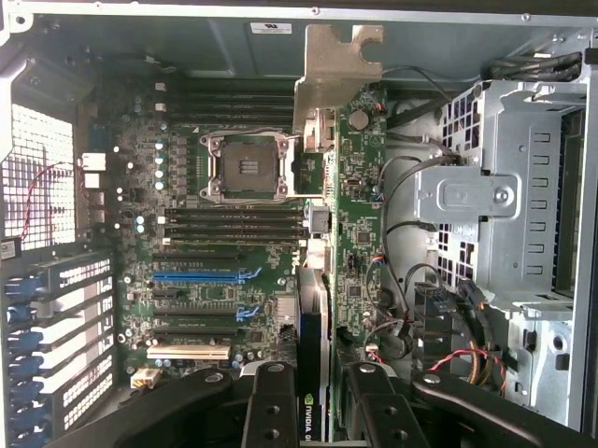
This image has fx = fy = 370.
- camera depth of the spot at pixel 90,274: 13.5 inches
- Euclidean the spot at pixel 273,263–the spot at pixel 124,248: 6.3 inches
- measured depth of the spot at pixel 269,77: 14.7 inches
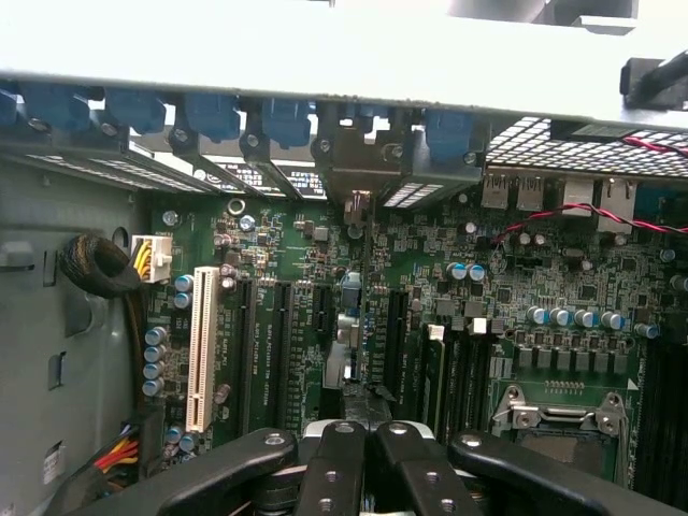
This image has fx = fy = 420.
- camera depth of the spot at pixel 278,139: 4.4 inches
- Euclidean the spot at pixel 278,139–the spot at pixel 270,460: 3.1 inches
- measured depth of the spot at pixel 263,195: 8.7 inches
